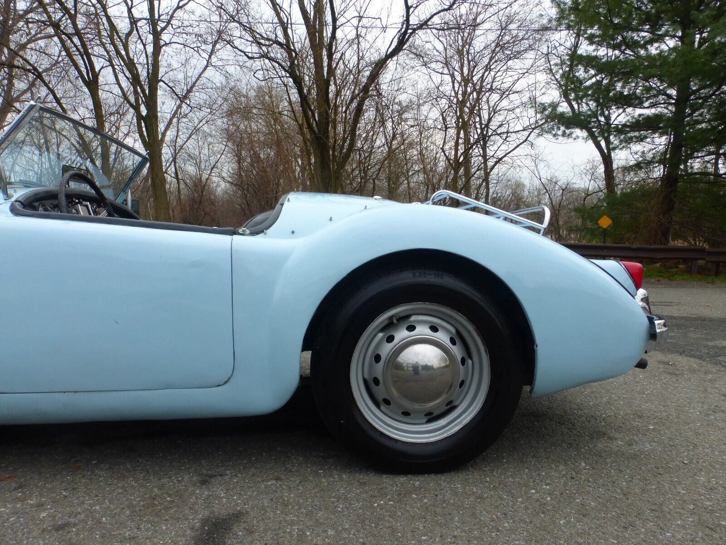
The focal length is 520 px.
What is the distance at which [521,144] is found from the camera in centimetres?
1798

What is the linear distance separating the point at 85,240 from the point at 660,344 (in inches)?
84.5

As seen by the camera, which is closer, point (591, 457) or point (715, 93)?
point (591, 457)

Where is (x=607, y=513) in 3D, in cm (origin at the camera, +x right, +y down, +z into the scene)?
(77, 75, 163)

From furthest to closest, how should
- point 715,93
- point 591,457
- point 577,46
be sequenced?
1. point 577,46
2. point 715,93
3. point 591,457

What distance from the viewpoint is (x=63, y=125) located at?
106 inches

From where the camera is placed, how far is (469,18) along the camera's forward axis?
555 inches

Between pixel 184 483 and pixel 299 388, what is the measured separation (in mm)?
1083

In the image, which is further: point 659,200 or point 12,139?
point 659,200

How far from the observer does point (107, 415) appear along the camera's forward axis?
179 cm

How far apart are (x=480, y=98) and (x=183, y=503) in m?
17.2

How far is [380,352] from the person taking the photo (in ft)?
6.15

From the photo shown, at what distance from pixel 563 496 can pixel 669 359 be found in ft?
8.47

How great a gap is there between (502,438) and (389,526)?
2.79ft

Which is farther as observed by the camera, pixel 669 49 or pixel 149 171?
pixel 149 171

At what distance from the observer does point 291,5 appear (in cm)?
1133

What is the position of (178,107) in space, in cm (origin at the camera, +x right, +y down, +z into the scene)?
(-631, -563, 1780)

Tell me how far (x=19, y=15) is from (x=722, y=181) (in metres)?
17.6

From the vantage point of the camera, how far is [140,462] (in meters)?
1.98

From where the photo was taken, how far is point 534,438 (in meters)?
2.23

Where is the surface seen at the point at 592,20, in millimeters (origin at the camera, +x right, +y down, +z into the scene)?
(5433, -5948, 12297)

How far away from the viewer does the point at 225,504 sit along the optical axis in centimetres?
168

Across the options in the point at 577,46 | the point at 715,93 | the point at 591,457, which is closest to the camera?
the point at 591,457
